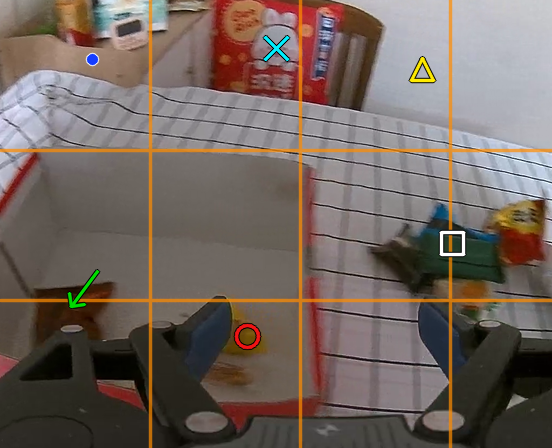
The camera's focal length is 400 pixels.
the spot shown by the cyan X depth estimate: 101.1 centimeters
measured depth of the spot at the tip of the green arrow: 29.8 centimeters
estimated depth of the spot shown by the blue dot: 61.7 centimeters
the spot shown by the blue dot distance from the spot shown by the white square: 63.7 centimeters
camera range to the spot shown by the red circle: 31.5 centimeters
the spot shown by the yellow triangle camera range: 114.2 centimeters
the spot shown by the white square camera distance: 37.7 centimeters
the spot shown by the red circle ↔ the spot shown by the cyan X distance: 89.3 centimeters
